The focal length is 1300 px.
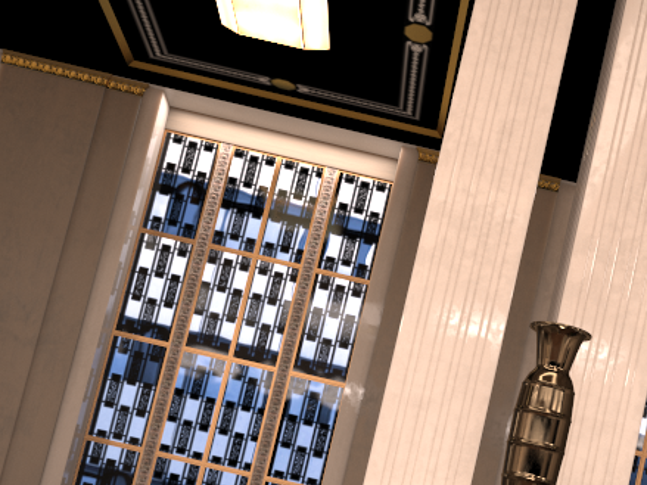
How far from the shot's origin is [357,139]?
16.4 meters

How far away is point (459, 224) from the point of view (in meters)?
8.91

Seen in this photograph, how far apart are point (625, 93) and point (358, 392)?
23.4 ft

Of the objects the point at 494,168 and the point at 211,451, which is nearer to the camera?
the point at 494,168

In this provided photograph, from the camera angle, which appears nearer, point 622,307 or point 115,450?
point 622,307

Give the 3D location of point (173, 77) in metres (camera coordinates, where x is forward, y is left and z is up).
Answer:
(16.18, 1.79, 1.95)

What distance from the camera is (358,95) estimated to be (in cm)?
1536

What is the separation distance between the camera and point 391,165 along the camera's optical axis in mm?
16700

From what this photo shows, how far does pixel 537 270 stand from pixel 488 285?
7.02 meters

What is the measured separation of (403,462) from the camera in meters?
8.52

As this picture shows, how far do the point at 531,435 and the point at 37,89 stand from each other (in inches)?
422

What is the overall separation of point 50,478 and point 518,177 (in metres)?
8.39

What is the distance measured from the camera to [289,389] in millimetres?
16047

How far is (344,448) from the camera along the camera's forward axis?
15.3 m

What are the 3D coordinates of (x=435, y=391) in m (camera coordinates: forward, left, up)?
(8.63, -0.75, -0.99)

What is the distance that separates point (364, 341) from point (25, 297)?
4.06m

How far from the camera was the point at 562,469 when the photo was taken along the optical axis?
8.48 meters

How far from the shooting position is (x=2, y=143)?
1623cm

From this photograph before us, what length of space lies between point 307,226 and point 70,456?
4075 mm

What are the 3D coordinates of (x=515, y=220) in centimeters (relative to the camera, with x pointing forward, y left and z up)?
(891, -131, 15)

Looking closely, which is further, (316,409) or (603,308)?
(316,409)
